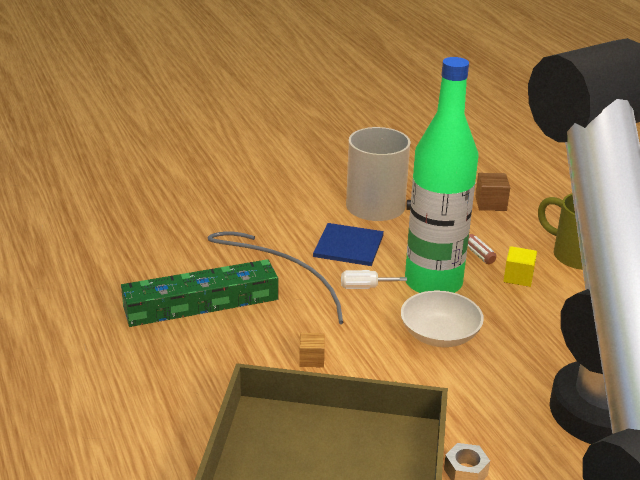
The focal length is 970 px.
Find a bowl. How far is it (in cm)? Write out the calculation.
Location: (441, 318)
Edge pixels: (402, 319), (483, 319)
Span in pixels = 483 − 402 = 81 px
Physical span ≈ 9.6 cm
Distance = focal length × physical span / span in pixels = 970 × 9.6 / 81 = 115.0 cm
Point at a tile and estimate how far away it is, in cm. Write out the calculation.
Location: (348, 244)
Edge pixels: (320, 239), (377, 248)
Span in pixels = √((377 − 320)² + (248 − 239)²) = 58 px
Physical span ≈ 8.0 cm
Distance = focal length × physical span / span in pixels = 970 × 8.0 / 58 = 133.8 cm
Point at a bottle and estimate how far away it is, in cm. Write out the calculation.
Location: (443, 190)
Edge pixels: (413, 172), (475, 178)
Span in pixels = √((475 − 413)² + (178 − 172)²) = 62 px
Physical span ≈ 7.5 cm
Distance = focal length × physical span / span in pixels = 970 × 7.5 / 62 = 117.3 cm
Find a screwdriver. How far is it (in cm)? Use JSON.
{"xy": [481, 249], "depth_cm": 130.0}
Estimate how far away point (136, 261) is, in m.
1.290
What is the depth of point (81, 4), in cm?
213.3
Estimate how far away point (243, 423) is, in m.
1.030
